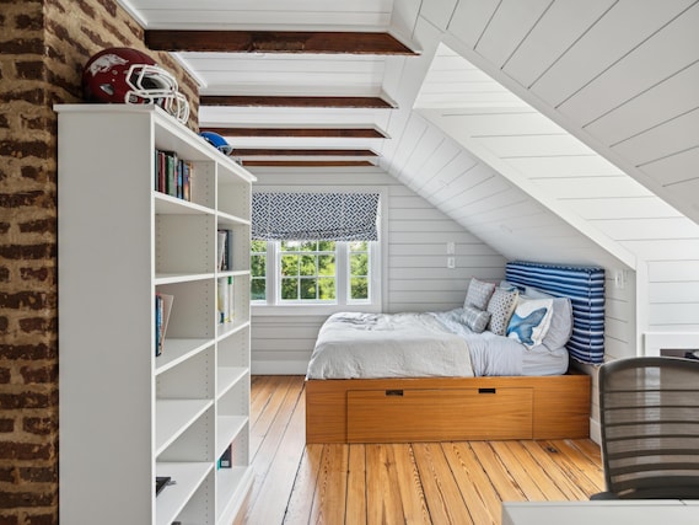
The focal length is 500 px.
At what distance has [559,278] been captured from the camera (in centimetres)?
375

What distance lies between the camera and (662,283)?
2.84m

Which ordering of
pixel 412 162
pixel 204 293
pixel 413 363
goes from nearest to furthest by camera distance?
pixel 204 293
pixel 413 363
pixel 412 162

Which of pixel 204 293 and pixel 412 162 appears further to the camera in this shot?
pixel 412 162

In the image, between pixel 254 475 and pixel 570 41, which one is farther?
pixel 254 475

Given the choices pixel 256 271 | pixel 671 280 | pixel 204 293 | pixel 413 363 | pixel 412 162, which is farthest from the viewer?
pixel 256 271

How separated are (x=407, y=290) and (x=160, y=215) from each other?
11.0 ft

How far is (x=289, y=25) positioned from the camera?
2154 mm

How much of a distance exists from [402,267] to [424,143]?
2.03 m

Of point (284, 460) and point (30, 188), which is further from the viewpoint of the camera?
point (284, 460)

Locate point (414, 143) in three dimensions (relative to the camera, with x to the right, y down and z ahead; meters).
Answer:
(0.47, -0.85, 3.54)

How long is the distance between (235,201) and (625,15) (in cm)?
214

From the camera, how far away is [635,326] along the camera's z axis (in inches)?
114

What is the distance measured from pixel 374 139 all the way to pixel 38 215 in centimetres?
284

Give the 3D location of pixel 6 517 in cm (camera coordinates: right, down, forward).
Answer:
(-108, 80, 160)

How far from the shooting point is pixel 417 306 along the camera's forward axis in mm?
5218

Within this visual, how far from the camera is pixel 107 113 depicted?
5.18ft

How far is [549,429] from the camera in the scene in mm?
3428

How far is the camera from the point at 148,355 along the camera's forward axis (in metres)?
1.59

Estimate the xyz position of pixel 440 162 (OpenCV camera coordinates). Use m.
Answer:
(0.65, -0.72, 3.54)

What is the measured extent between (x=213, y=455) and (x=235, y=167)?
1.38 m

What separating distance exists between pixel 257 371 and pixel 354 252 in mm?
1630

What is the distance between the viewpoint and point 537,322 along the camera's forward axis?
345 cm
